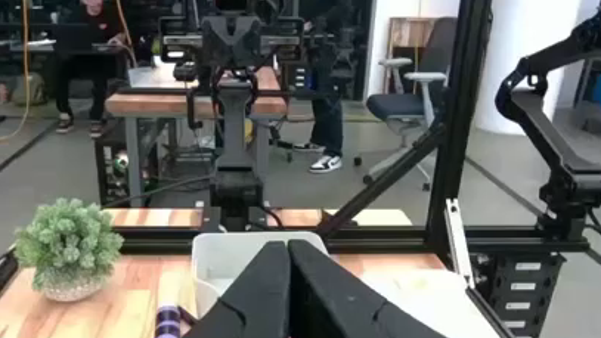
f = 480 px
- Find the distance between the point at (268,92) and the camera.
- 205.5 cm from the camera.
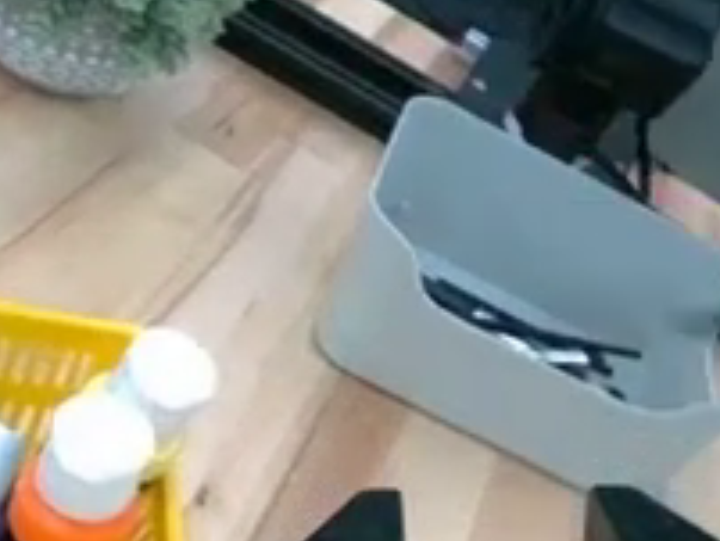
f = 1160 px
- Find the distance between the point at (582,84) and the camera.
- 65.9 cm from the camera.
